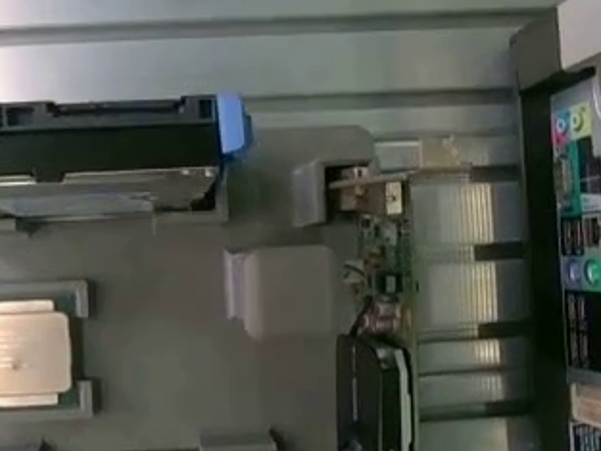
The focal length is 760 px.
Question: Which of point [277, 292] and the upright expansion card located at [377, 428] is the camera farther from?
Answer: upright expansion card located at [377, 428]

Question: Which of the CPU chip located at [29, 352] and point [256, 329] is the camera farther from?
Answer: CPU chip located at [29, 352]

Question: Which of point [91, 160] and the grey holder tray located at [160, 352] is the camera farther from?
Answer: grey holder tray located at [160, 352]

Question: I want to know how far point [108, 346] is from the camera. (Unit: cm)
Answer: 35.4

Question: what's the real distance the grey holder tray located at [160, 352] to the CPU chip located at [29, 352]
(Unit: cm)
Answer: 6.2

Question: What is the depth value of point [450, 380]? (Unit: cm)
Answer: 39.6

